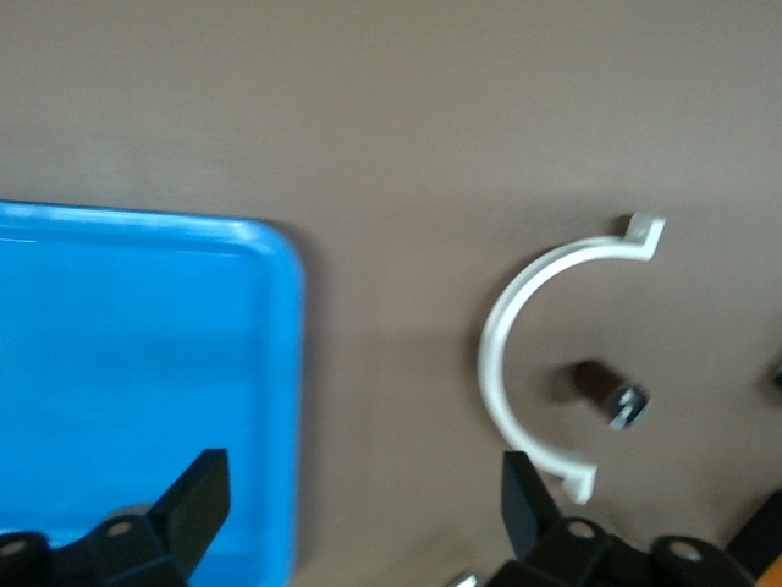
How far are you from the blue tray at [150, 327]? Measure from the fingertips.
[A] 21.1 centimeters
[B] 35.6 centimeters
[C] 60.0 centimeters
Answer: A
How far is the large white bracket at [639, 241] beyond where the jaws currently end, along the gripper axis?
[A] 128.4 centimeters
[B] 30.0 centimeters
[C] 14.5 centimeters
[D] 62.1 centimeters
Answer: C
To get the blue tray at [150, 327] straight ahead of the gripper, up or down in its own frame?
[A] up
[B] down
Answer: A
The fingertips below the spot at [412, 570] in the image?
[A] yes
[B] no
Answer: B
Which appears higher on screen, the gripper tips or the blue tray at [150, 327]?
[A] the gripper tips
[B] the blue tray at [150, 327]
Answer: B
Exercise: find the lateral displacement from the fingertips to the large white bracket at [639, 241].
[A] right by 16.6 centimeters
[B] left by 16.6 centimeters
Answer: A
